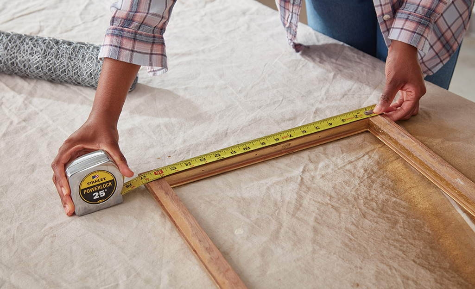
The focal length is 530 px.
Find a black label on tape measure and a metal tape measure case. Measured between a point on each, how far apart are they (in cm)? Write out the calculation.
Black label on tape measure: at (97, 187), depth ≈ 74.9 cm
Metal tape measure case: at (94, 182), depth ≈ 74.4 cm
Offset in the image plane ≈ 0.8 cm
Depth offset = 74.9 − 74.4 = 0.5 cm
Total distance = √(offset in the image plane² + depth offset²) = √(0.8² + 0.5²) = 0.9 cm
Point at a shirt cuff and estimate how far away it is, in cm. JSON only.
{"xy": [135, 49], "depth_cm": 83.3}
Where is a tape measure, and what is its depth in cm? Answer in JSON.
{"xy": [249, 146], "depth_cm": 86.7}
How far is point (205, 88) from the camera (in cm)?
104.1
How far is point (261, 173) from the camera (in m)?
0.837
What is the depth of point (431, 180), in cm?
82.0
